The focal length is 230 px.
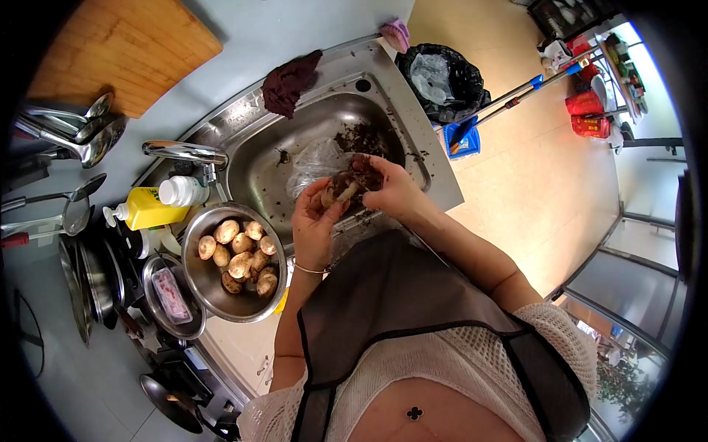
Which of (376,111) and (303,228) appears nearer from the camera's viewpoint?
(303,228)

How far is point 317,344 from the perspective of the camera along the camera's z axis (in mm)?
238

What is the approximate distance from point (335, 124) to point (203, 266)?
1.826 feet

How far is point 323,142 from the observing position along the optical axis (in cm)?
60.6

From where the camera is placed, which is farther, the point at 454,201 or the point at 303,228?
the point at 454,201

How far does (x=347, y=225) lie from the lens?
1.774 feet

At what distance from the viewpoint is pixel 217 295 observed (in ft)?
1.616

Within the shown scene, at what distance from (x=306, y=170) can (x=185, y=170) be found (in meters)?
0.337

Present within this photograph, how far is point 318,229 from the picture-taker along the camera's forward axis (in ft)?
1.006

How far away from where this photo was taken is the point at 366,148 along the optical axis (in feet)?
2.125

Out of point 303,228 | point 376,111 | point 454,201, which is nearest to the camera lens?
point 303,228

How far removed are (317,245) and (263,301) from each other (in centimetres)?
31.3

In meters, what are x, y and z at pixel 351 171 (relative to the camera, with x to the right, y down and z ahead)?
(0.006, -0.074, 0.299)

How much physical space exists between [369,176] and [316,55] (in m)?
0.365

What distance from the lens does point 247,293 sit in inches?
20.51

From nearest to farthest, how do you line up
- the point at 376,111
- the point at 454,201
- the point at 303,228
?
the point at 303,228, the point at 454,201, the point at 376,111

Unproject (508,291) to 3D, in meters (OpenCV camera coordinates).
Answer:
(0.225, 0.090, 0.248)

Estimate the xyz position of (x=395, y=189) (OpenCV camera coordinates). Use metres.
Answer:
(0.058, -0.044, 0.263)

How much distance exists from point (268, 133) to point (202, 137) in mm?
212

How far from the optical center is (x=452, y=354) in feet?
0.523

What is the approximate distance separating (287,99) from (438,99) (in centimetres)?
70.9

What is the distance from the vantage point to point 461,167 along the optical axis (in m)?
1.223
